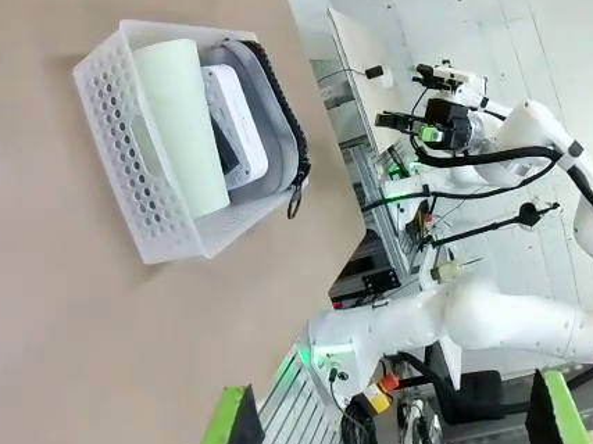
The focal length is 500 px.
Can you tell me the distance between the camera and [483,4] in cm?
304.0

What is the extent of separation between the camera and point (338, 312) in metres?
1.03

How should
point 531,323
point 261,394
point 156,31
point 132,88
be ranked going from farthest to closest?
point 531,323
point 261,394
point 156,31
point 132,88

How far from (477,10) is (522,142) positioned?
272.4 centimetres

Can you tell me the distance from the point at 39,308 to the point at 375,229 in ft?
5.92

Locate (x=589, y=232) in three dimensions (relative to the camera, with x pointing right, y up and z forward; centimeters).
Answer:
(52.2, -1.6, 79.6)

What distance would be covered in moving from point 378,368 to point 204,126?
2.673ft

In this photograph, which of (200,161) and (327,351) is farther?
(327,351)

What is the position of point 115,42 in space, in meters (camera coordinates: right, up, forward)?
(-0.152, 0.148, 0.384)

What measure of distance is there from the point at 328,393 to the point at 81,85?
0.78 m

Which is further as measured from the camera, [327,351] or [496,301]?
[327,351]

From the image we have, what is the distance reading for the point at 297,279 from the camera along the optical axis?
732 mm

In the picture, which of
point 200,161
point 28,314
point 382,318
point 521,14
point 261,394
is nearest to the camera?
point 28,314

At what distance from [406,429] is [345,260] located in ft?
1.78

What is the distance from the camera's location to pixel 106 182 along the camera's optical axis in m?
0.43

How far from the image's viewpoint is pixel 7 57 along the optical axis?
0.35 meters

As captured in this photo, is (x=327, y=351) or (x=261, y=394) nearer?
(x=261, y=394)

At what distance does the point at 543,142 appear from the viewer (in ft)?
2.62

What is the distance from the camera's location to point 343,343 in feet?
3.21

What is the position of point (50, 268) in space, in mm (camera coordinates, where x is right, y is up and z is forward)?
(-187, -33, 350)

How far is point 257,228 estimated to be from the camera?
0.67 meters

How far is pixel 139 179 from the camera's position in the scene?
0.42 metres

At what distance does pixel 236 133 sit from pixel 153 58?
0.418 ft
